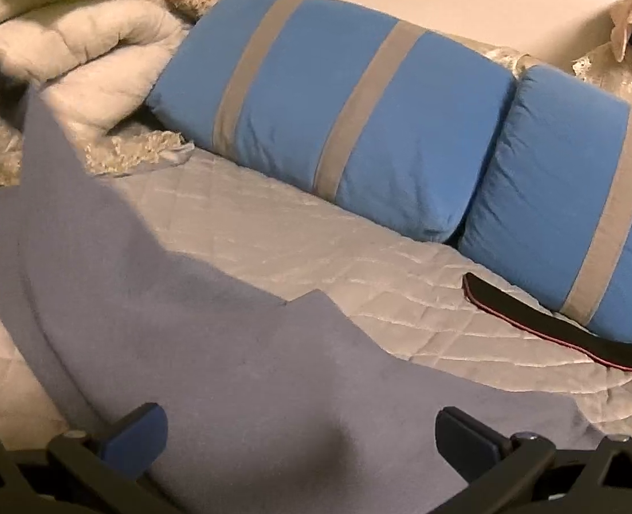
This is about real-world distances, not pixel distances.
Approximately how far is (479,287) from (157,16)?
689 mm

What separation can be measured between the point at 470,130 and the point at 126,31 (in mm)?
577

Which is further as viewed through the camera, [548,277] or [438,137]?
[438,137]

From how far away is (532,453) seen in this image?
0.245 feet

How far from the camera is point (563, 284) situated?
0.480 meters

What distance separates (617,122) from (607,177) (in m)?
0.092

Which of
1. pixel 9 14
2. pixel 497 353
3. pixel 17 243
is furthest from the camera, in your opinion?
pixel 9 14

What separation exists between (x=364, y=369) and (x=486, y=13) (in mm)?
909

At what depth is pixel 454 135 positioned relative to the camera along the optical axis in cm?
56.1

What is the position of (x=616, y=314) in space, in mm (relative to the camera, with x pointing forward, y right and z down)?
(440, 384, 61)

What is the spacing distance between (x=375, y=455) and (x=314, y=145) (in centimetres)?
50.9

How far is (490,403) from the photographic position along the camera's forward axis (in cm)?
26.0

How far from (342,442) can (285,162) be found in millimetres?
519

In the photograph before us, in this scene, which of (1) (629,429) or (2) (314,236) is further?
(2) (314,236)

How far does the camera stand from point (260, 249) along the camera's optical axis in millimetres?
432

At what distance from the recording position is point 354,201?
615 mm

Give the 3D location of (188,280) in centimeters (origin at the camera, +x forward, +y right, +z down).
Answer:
(29.1, -8.9, 1.5)

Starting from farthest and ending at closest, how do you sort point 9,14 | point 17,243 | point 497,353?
point 9,14, point 497,353, point 17,243

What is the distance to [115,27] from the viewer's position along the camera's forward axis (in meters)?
0.581

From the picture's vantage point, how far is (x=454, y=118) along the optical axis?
1.846 feet

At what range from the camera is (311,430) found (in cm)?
19.9

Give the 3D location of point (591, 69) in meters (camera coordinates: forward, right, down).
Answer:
(0.547, 0.452, -0.326)

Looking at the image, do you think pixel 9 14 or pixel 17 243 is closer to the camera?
pixel 17 243
